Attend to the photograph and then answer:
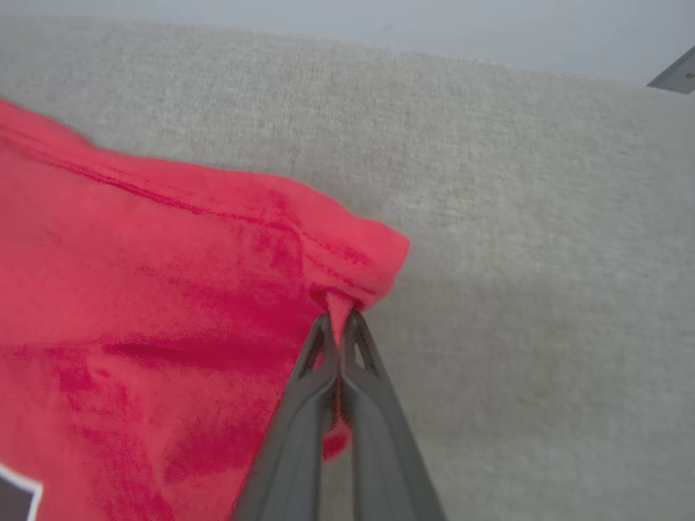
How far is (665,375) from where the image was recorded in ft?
0.54

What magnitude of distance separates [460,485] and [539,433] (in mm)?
40

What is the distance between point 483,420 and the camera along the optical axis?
0.15 meters

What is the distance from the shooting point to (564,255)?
0.17m

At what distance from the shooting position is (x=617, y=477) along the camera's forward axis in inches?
5.93

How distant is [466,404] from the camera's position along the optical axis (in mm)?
150

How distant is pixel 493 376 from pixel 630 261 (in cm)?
9.1

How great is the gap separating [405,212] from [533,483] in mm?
124

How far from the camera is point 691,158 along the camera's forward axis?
187 millimetres

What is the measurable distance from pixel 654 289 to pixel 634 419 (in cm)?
6.1

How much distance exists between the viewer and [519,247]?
16.9 cm

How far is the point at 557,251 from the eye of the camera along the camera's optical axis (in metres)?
0.17

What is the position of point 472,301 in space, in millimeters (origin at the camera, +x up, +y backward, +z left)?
(-18, -160, -55)

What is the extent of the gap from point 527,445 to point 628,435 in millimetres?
47

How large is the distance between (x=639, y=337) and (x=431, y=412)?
0.340 ft

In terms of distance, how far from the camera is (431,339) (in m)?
0.15

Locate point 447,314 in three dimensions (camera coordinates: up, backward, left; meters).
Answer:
(-0.024, -0.158, -0.043)

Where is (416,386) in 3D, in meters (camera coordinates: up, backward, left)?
(-0.052, -0.149, -0.028)
